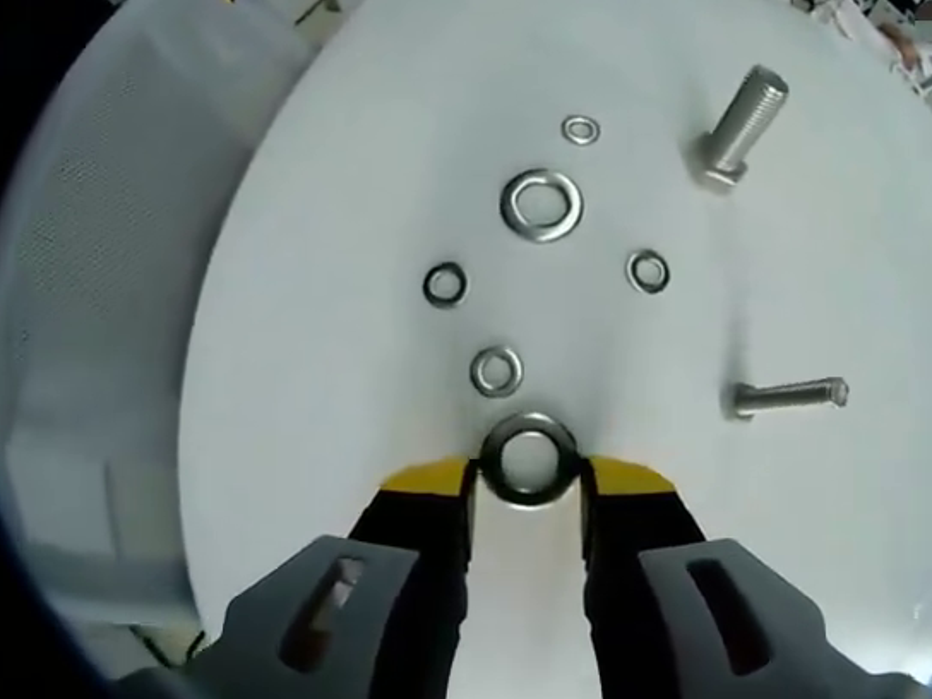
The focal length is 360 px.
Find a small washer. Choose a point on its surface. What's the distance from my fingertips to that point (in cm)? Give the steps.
Where the fingertips would meet: at (519, 468), depth ≈ 12.5 cm
Small washer: at (499, 353), depth ≈ 13.3 cm
Ahead = object depth − fingertip depth = 13.3 − 12.5 = 0.8 cm
Right of the fingertips ≈ -0.7 cm
Down from the fingertips ≈ -4.3 cm
Distance = √(ahead² + right² + down²) = √(0.8² + (-0.7)² + (-4.3)²) = 4.4 cm
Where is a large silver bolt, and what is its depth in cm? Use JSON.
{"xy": [761, 96], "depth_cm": 9.8}
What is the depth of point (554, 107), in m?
0.169
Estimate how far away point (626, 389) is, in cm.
12.8
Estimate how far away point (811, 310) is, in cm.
13.3
